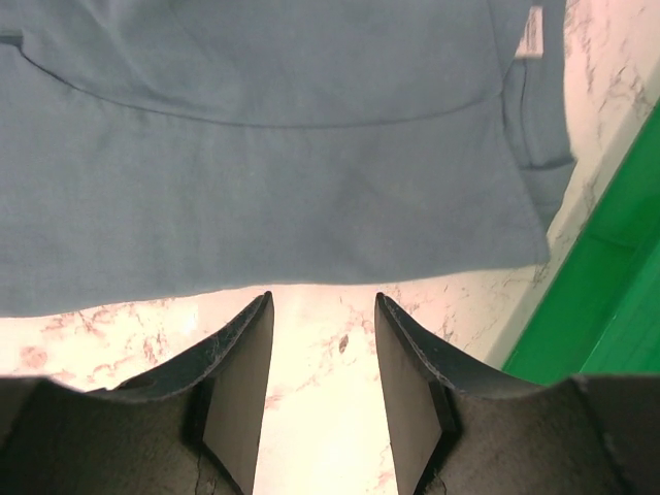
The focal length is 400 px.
Input: Please give distance of the surface at (x=275, y=399) from the surface at (x=372, y=66).
A. 37.8 inches B. 81.4 inches C. 8.2 inches D. 17.6 inches
Output: C
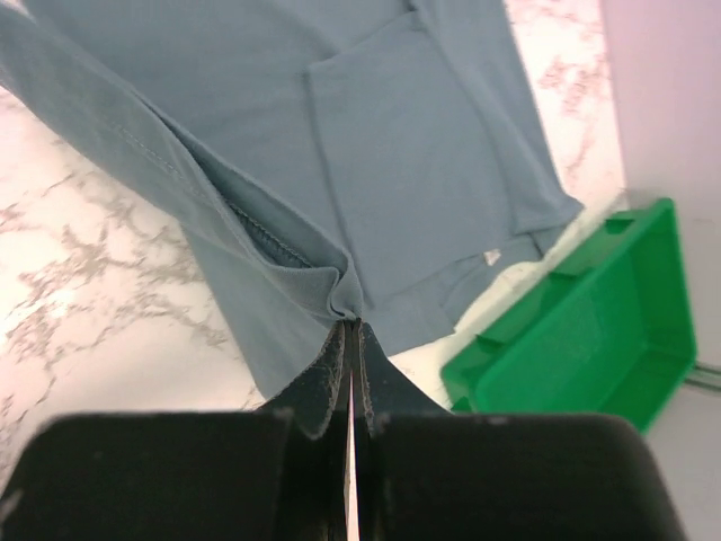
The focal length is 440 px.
Input: Please give distance of the surface at (x=408, y=407) from the surface at (x=344, y=355).
A. 1.4 inches B. 3.0 inches
Output: A
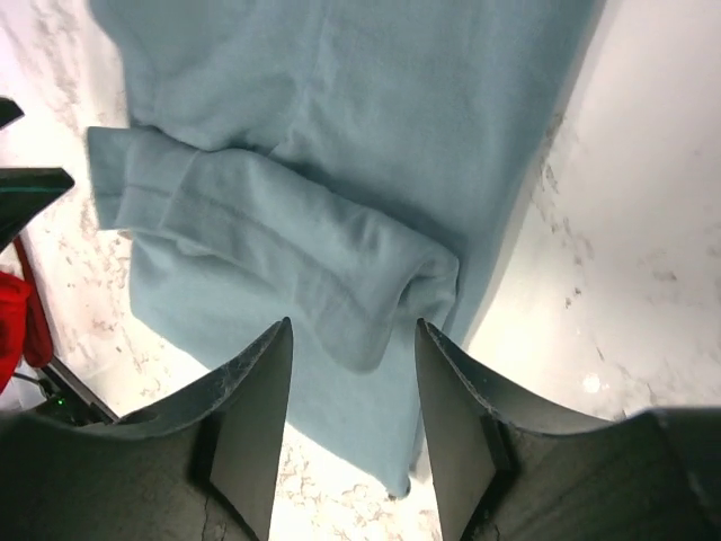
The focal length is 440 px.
Input: Please give distance of the surface at (x=265, y=51) from the surface at (x=177, y=431).
A. 11.6 inches B. 7.1 inches
Output: B
